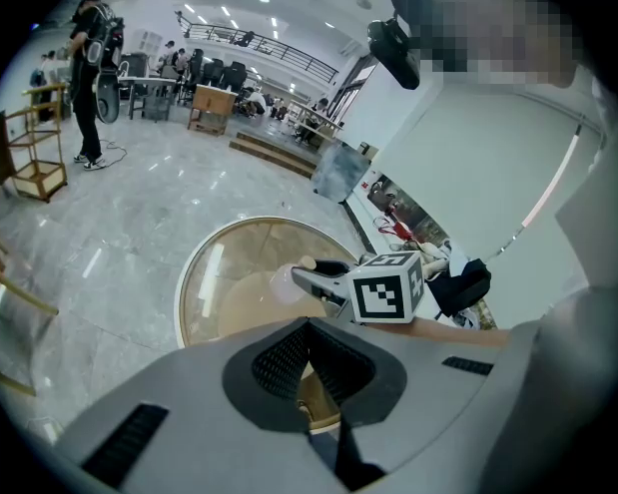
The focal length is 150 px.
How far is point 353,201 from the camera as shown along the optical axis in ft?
6.934

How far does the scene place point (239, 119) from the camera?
2.313 m

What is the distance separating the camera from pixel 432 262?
0.974 meters

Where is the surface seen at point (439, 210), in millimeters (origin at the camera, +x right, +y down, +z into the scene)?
(1300, -361, 1207)

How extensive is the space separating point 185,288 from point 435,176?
6.772 ft

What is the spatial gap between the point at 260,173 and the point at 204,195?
0.892 metres

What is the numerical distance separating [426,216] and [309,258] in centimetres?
173.8

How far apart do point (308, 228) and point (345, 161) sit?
1.706 metres

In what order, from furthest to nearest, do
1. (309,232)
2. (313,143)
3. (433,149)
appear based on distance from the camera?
1. (313,143)
2. (433,149)
3. (309,232)

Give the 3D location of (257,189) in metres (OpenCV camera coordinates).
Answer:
(-0.527, -0.590, 1.428)

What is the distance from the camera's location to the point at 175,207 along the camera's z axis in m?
0.798

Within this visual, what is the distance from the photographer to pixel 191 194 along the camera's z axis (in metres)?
0.942

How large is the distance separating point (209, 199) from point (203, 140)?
152.6 centimetres

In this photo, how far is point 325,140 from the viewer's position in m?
3.183

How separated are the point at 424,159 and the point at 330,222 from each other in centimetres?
136.7

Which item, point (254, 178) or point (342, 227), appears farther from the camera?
point (342, 227)

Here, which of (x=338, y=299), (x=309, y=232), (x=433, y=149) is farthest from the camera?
(x=433, y=149)

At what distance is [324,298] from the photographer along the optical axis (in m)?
0.223

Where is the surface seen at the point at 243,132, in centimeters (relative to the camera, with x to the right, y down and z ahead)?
(-108.3, -190.0, 200.3)

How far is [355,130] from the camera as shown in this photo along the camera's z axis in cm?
235.6

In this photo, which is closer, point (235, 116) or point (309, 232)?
point (309, 232)

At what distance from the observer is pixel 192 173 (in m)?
1.090

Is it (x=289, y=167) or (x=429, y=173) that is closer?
(x=429, y=173)
